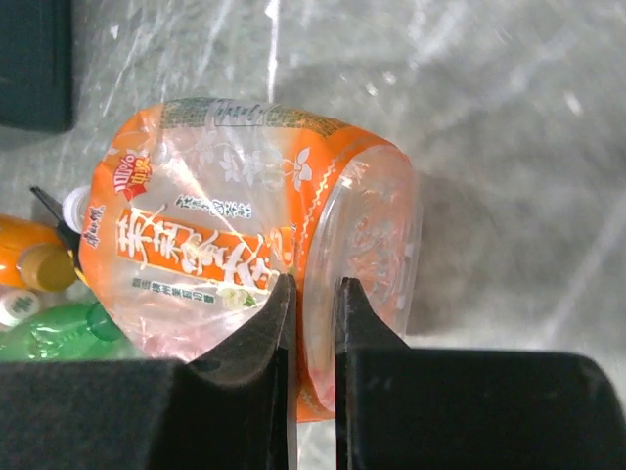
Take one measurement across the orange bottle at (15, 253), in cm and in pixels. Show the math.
Real size ≈ 6.1 cm
Edge pixels: (8, 286), (23, 219)
Apparent size = √((23 − 8)² + (286 − 219)²) = 69 px
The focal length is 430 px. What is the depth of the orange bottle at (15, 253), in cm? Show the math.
Distance from the camera = focal length × real size ÷ apparent size = 430 × 6.1 ÷ 69 = 38.0 cm
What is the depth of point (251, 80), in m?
0.262
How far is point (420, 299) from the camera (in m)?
0.203
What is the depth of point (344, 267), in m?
0.139
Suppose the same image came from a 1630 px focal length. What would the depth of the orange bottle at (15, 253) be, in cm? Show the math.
Distance from the camera = focal length × real size ÷ apparent size = 1630 × 6.1 ÷ 69 = 144.1 cm
